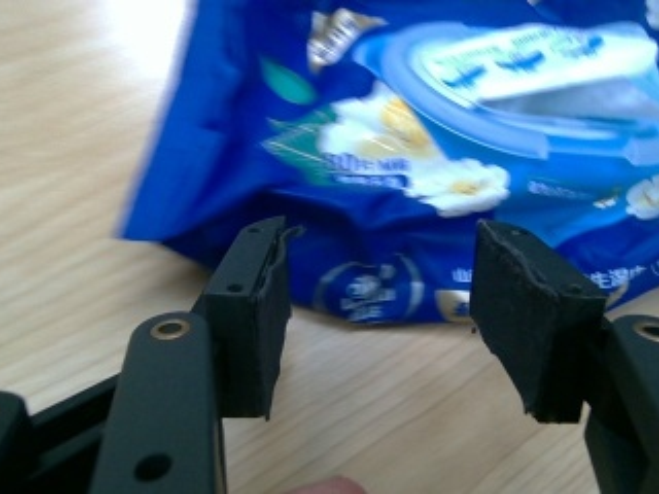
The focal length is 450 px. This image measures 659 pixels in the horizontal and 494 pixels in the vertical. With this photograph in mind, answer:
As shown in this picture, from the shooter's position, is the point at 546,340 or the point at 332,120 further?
the point at 332,120

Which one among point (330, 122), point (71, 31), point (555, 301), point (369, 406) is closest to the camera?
point (555, 301)

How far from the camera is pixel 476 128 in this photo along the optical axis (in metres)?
0.14

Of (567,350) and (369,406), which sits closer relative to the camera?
(567,350)

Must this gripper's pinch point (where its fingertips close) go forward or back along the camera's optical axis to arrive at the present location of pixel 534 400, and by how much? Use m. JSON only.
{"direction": "back", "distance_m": 0.037}

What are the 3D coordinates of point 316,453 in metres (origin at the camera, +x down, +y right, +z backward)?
(0.050, -0.003, -0.108)

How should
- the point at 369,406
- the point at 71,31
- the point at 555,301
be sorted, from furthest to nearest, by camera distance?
the point at 71,31 → the point at 369,406 → the point at 555,301

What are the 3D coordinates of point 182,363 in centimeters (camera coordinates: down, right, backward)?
(1.6, -2.1, -6.3)

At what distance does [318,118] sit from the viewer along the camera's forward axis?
0.14 meters

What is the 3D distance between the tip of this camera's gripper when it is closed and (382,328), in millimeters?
19

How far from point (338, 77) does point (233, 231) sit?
74mm

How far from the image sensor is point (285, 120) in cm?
14.0

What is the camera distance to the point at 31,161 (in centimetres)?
14.7

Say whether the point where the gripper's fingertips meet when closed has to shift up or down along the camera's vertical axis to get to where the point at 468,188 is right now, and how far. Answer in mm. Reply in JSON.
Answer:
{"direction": "up", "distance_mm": 24}

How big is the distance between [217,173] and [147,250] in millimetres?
33

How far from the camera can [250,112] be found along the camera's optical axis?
0.455 ft

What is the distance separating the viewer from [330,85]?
0.15m

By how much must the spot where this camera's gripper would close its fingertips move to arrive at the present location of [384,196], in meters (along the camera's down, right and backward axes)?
(-0.021, 0.004, -0.011)

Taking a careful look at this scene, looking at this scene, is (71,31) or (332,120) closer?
(332,120)

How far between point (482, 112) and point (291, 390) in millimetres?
102

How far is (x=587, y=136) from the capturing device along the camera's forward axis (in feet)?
0.46

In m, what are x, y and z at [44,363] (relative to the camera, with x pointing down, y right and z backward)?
(0.030, -0.073, -0.115)

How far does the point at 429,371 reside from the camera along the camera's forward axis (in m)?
0.12

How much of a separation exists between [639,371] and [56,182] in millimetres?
158

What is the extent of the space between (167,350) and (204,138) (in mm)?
76

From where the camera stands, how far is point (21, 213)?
13.6cm

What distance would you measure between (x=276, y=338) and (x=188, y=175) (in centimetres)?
5.7
